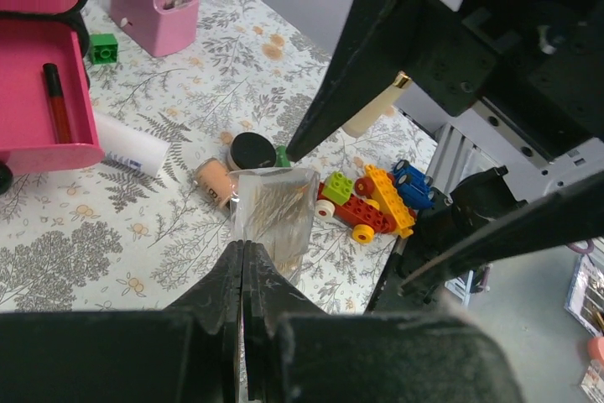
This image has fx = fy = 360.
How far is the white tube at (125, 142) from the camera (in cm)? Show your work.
Physical size ≈ 4.0 cm
Edges: (117, 161), (132, 128)
Apparent size = sqrt((132 - 117)^2 + (161 - 128)^2) = 36 px
Distance from the camera = focal length * physical size / apparent size = 360 * 4.0 / 36 = 40.0 cm
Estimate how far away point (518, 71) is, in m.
0.141
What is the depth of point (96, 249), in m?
0.365
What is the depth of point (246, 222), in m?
0.150
